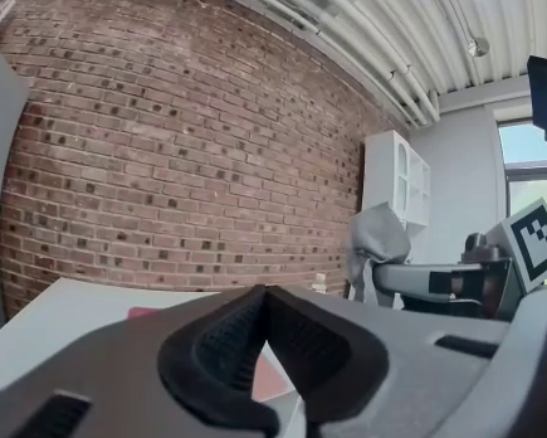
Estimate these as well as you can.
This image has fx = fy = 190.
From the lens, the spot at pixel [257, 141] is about 98.0 centimeters away.
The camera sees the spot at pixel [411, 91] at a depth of 151.9 centimeters.
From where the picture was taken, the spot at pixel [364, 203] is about 144.1 centimeters away.
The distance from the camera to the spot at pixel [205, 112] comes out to 81.1 centimeters.
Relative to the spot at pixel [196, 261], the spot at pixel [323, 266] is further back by 47.9 centimeters.
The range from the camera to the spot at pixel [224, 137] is 87.9 centimeters.
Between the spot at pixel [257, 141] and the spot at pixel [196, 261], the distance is 69.8 centimeters.
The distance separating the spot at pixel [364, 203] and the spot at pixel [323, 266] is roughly 59.5 centimeters.
